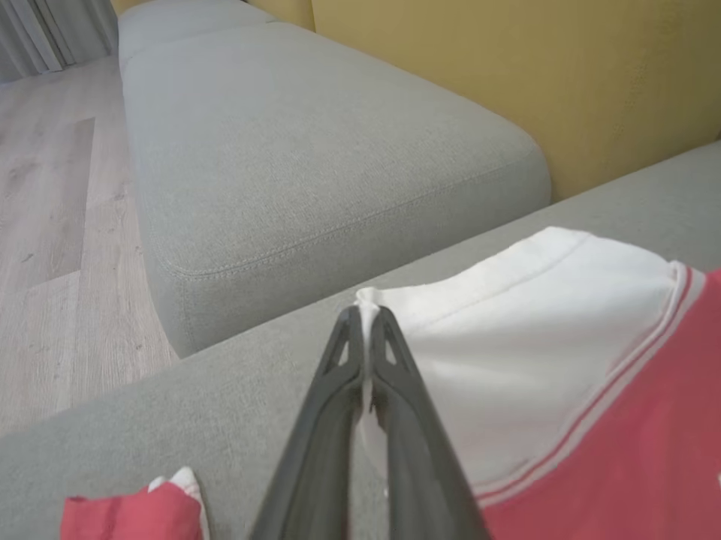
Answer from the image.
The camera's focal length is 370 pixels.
the point at x=180, y=512 depth estimate: 15.6 cm
the point at x=613, y=227 depth estimate: 31.6 cm
the point at x=136, y=298 depth estimate: 82.8 cm
the point at x=249, y=107 depth estimate: 59.5 cm
